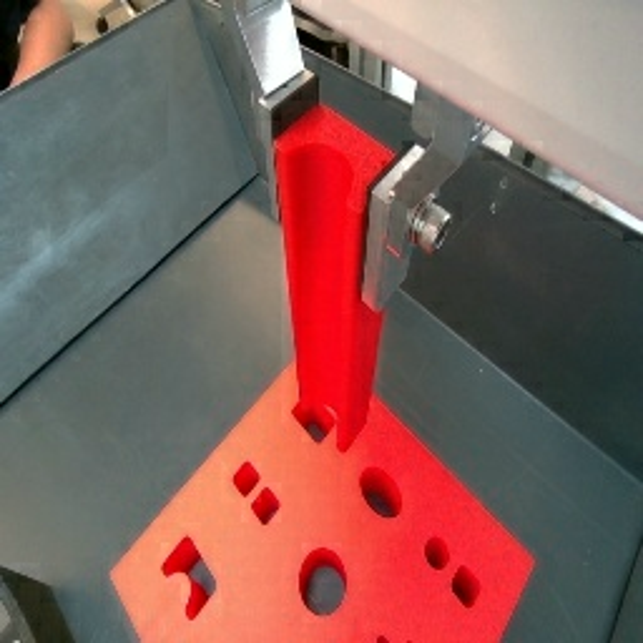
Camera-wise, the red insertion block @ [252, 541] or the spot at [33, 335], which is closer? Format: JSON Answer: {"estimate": "red insertion block @ [252, 541]"}
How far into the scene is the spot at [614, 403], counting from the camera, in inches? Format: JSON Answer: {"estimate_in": 12.9}
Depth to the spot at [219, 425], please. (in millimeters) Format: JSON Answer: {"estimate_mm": 399}
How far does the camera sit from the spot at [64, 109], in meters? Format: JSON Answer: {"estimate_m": 0.459}
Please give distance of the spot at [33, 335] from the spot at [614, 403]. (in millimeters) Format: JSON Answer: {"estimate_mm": 581}
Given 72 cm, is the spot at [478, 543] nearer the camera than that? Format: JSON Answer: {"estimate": true}
